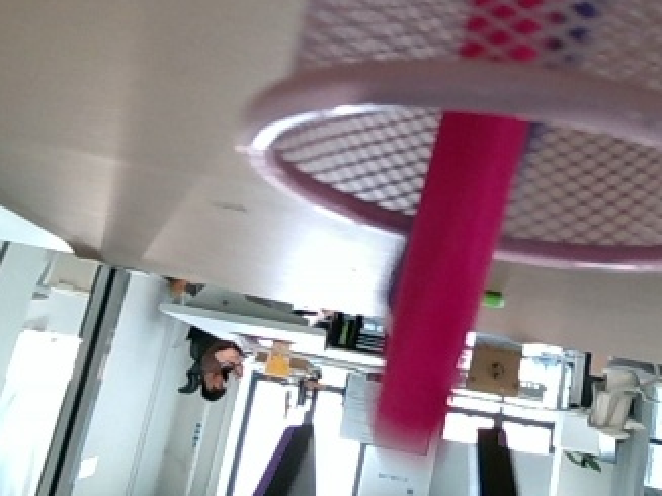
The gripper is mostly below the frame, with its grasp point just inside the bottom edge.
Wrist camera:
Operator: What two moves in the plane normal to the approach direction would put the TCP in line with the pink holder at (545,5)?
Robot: Right by 2.2 cm, up by 9.0 cm
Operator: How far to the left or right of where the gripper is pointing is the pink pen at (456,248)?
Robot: Right by 1.1 cm
